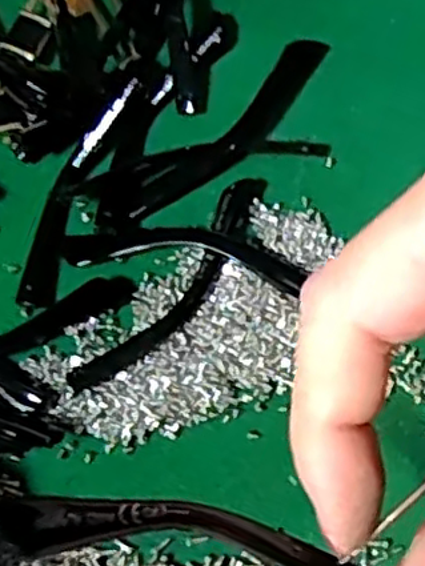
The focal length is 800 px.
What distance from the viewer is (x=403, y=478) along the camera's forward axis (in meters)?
0.20

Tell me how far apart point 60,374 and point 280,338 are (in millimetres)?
60

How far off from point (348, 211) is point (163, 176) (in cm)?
5.3

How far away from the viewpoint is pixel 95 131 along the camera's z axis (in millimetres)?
232

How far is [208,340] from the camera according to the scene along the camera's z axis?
0.21 metres

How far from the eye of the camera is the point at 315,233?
0.22 metres

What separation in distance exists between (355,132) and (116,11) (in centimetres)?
8.0

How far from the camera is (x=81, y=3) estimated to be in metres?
0.25

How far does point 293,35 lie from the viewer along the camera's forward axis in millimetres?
243

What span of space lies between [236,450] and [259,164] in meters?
0.08

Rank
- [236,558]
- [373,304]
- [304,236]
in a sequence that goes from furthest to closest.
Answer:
[304,236]
[236,558]
[373,304]

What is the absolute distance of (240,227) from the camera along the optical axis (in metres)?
0.23

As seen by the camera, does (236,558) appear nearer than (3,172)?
Yes

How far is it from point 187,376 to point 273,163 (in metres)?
0.07

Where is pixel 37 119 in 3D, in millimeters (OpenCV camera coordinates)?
(-48, -45, 236)

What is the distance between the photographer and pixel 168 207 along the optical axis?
0.756 feet

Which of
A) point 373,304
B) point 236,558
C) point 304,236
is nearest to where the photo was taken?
point 373,304

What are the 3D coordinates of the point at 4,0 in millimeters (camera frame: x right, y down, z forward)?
(-62, -85, 259)

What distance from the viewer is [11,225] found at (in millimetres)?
236

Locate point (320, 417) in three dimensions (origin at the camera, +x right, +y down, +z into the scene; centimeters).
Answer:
(1.9, 2.3, 13.7)

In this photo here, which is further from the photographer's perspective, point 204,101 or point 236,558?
point 204,101

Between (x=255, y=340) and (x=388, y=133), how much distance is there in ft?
0.24

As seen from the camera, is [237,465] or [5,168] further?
[5,168]
